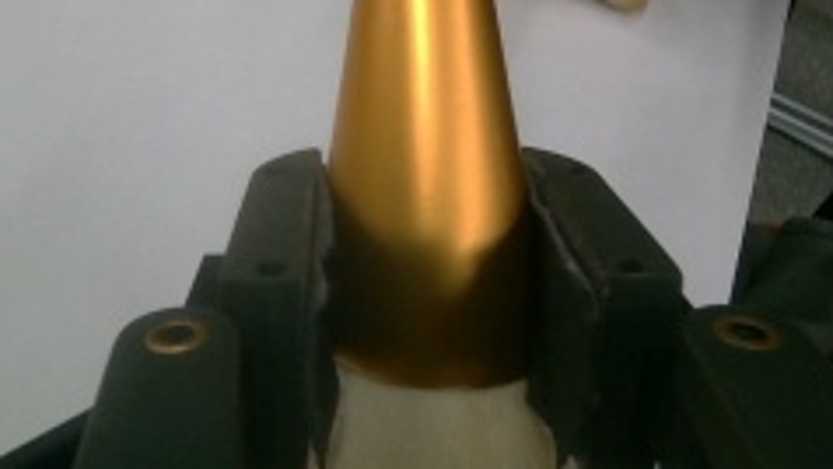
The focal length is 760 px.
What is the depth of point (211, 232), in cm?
22.8
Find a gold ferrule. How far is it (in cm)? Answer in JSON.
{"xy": [425, 176], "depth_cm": 7.8}
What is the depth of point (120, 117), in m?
0.244
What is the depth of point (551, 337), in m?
0.075
